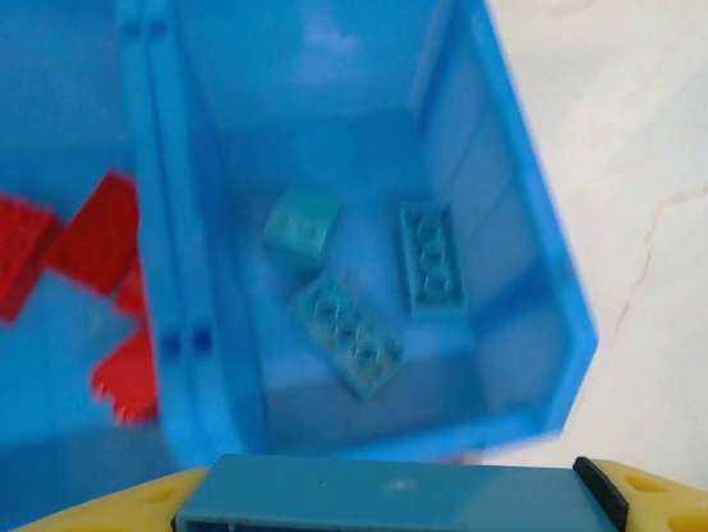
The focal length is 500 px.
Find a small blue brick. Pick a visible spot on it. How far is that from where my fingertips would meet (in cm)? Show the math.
Where the fingertips would meet: pixel (397, 493), depth ≈ 9.4 cm
Small blue brick: pixel (341, 325), depth ≈ 27.6 cm
Forward = object depth − fingertip depth = 27.6 − 9.4 = 18.2 cm
Right of the fingertips ≈ -2.7 cm
Down from the fingertips ≈ -2.4 cm
Distance = √(forward² + right² + down²) = √(18.2² + (-2.7)² + (-2.4)²) = 18.6 cm
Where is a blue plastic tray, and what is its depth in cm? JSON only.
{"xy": [378, 102], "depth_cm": 32.5}
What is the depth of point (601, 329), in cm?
32.0
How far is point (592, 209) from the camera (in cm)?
34.3
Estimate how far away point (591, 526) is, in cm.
7.2
